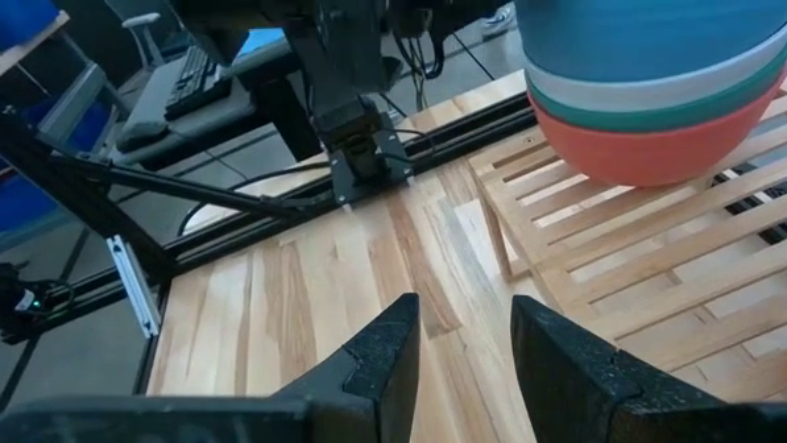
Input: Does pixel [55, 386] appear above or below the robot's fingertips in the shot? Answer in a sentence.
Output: Pixel [55, 386] appears below the robot's fingertips in the shot.
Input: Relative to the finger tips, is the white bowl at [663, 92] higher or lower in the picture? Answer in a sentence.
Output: In the picture, the white bowl at [663, 92] appears higher than the finger tips.
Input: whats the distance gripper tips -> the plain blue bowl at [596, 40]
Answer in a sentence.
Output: I'd put it at 17.9 cm.
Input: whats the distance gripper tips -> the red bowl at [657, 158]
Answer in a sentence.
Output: I'd put it at 20.0 cm.
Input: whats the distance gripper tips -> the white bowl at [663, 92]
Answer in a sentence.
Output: I'd put it at 17.7 cm.
